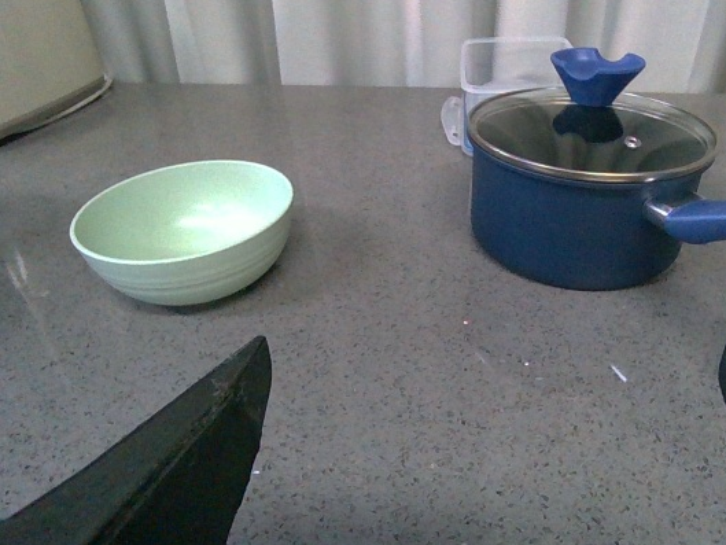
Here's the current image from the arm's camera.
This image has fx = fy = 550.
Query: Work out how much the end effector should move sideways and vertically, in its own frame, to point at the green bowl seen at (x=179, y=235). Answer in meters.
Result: It's 0.202 meters to the left and 0.136 meters down.
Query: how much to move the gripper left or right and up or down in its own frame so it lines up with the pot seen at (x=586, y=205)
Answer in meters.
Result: Aligning the claw with the pot seen at (x=586, y=205) in the gripper's own frame takes 0.080 meters to the right and 0.083 meters down.
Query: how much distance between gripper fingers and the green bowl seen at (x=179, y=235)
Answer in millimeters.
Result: approx 364 millimeters
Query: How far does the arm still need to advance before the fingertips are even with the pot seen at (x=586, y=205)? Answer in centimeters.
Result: 21.7 centimeters or so.
